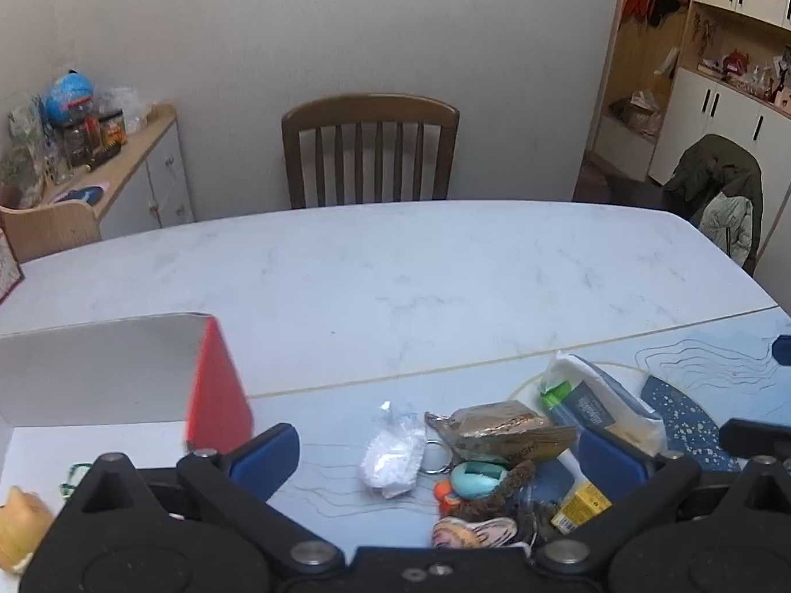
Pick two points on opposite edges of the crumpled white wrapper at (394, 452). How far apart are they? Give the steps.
Physical size ≈ 3.7 cm
Edge pixels: (369, 443), (421, 463)
Size in the image = √((421 - 369)² + (463 - 443)²) = 56 px
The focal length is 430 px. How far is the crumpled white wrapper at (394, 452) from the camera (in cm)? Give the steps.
Distance from the camera = focal length · physical size / size in the image = 430 · 3.7 / 56 = 28.4 cm
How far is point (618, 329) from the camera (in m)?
0.426
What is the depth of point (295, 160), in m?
0.941
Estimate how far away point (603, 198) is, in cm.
161.1
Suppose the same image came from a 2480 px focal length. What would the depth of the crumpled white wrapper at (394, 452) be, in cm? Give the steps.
Distance from the camera = focal length · physical size / size in the image = 2480 · 3.7 / 56 = 163.9 cm
